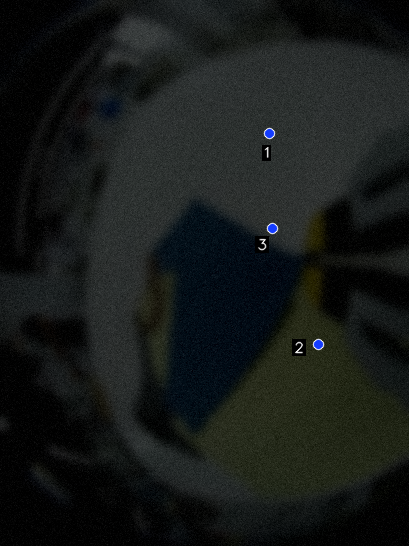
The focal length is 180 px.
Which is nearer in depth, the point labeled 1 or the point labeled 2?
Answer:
point labeled 2
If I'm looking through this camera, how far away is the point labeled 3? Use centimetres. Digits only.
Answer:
14.3
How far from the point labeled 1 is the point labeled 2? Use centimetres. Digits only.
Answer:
19.5
